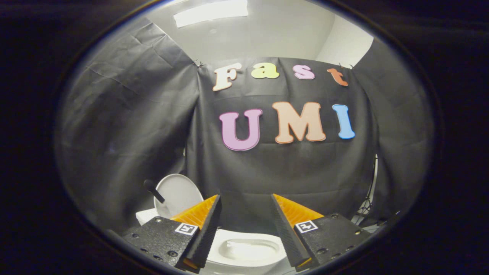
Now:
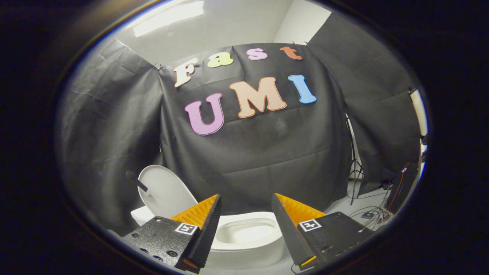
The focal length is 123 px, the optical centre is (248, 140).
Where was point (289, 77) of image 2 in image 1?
[333, 106]
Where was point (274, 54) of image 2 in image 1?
[321, 75]
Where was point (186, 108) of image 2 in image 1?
[221, 117]
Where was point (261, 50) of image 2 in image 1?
[308, 69]
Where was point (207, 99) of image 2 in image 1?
[245, 113]
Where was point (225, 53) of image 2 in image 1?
[271, 64]
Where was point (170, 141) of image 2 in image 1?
[197, 147]
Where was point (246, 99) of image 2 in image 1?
[287, 123]
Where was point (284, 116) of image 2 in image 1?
[319, 149]
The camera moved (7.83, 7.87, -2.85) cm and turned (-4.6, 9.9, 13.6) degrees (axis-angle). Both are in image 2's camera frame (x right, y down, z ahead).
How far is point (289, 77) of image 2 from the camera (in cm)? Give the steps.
Match in image 1: (333, 106)
Lens distortion: too large to triangulate
Estimated depth ≈ 71.6 cm
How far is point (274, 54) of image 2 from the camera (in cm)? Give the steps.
Match in image 1: (321, 75)
Lens distortion: too large to triangulate
Estimated depth ≈ 74.1 cm
